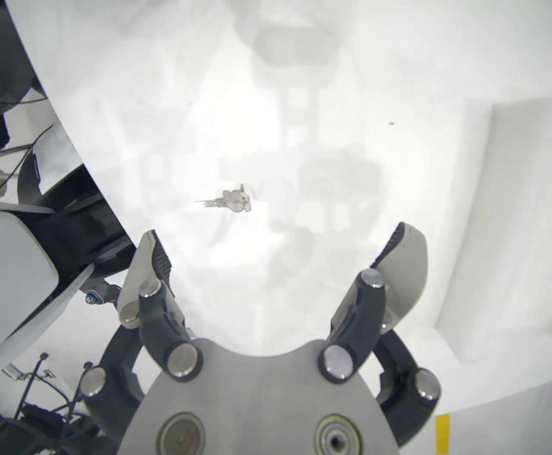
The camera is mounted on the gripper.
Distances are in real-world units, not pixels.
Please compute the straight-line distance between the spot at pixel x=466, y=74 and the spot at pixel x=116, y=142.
About 33.4 cm.
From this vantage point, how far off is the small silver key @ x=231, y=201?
The small silver key @ x=231, y=201 sits about 21.9 cm away.
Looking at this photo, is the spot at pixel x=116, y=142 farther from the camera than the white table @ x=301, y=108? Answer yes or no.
Yes
